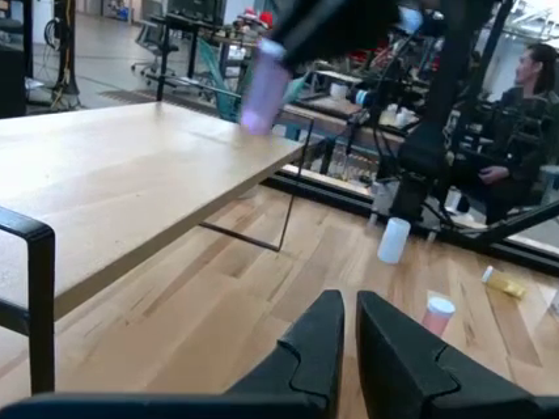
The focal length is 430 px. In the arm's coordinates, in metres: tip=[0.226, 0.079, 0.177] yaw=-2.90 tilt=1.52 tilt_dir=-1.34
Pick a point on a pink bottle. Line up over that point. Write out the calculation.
Pink bottle: at (440, 307)
Spot straight below the gripper: below the picture
Offset right in the picture ≈ 0.141 m
Offset up in the picture ≈ 0.256 m
Picture right, in the arm's axes = (cos(yaw), sin(yaw)) = (cos(-2.90), sin(-2.90)) = (-0.971, -0.239)
Picture up, in the arm's axes = (-sin(yaw), cos(yaw)) = (0.239, -0.971)
Move = offset right × picture right + offset up × picture up = 0.141 × (-0.971, -0.239) + 0.256 × (0.239, -0.971) = (-0.076, -0.282) m
Goal = tip + move = (0.226, 0.079) + (-0.076, -0.282) = (0.150, -0.203) m
Length of the move = √((-0.076)² + (-0.282)²) = 0.292 m
Lined up before moving (within 0.02 m)? 0.292 ≥ 0.02, so no
